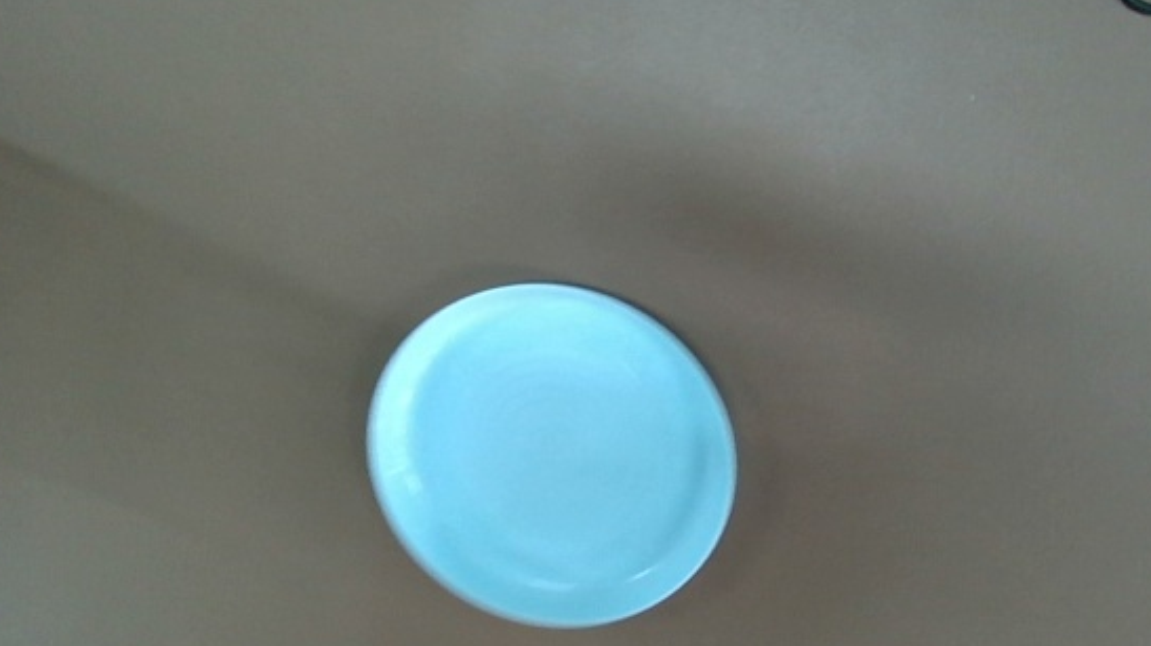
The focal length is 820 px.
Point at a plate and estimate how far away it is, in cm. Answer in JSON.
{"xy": [550, 440], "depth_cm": 42.2}
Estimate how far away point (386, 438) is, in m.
0.419
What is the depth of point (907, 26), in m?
0.341
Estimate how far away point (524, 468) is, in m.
0.429
